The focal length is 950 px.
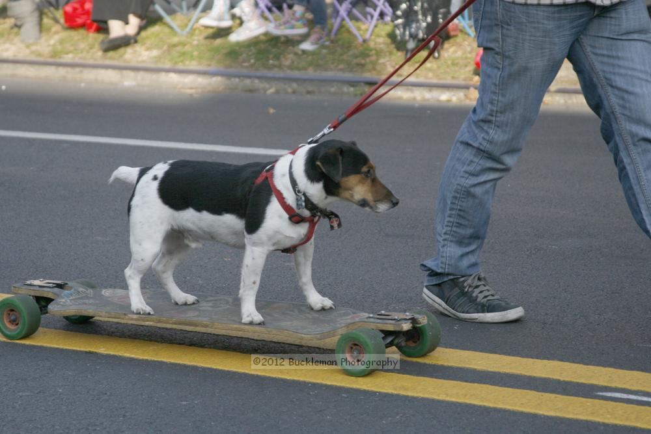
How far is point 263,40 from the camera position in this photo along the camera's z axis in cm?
1338

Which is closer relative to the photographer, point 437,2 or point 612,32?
point 612,32

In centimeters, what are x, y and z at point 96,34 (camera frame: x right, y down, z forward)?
(-339, -269, 1407)

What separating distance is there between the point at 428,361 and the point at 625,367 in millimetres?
740

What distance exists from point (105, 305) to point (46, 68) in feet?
32.0

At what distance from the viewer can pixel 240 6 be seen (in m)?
13.4

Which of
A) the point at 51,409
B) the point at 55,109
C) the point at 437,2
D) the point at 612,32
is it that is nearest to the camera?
the point at 51,409

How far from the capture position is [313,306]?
3.94m

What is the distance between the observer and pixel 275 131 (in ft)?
29.3

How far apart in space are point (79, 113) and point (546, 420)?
7.71 metres

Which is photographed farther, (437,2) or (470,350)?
(437,2)

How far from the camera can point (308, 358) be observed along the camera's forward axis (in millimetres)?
3701

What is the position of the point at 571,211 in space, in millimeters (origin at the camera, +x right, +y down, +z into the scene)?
(1604, -38, 6215)

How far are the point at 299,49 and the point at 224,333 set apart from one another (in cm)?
976

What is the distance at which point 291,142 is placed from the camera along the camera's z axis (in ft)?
27.5

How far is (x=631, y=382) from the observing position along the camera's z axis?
3416mm

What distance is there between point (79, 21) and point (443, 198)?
11069 mm

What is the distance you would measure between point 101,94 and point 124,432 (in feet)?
28.6

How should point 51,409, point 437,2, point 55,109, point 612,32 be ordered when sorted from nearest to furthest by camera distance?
point 51,409 → point 612,32 → point 55,109 → point 437,2

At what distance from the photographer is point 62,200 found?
6395mm

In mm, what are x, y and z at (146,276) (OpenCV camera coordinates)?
(-914, 303, 4871)

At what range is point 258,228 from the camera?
3.67m
